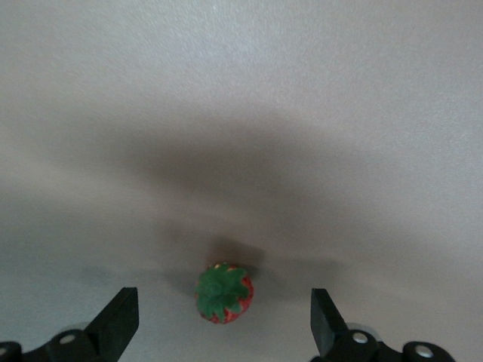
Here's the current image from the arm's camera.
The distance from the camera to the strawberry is 15.2 cm.
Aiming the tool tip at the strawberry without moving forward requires 0.0 cm to the left and 0.9 cm up.
